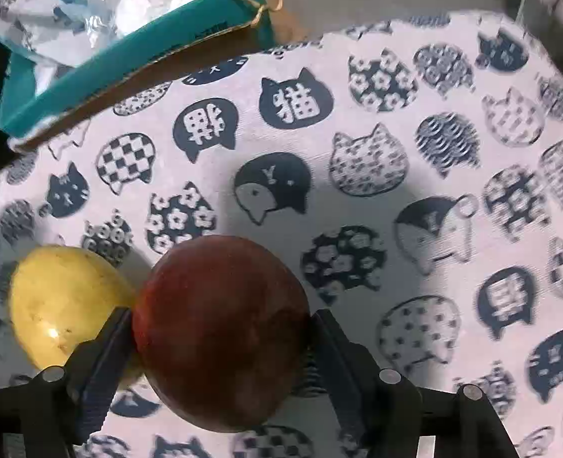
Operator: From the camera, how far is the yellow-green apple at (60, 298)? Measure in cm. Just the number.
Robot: 9.6
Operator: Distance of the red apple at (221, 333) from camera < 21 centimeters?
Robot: Yes.
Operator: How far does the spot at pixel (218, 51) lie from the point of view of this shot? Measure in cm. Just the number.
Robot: 30.0
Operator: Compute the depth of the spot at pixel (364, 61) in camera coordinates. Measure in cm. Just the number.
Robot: 15.3
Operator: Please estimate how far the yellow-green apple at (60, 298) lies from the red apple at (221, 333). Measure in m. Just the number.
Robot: 0.070
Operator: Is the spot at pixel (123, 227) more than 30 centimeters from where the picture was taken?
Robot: No.
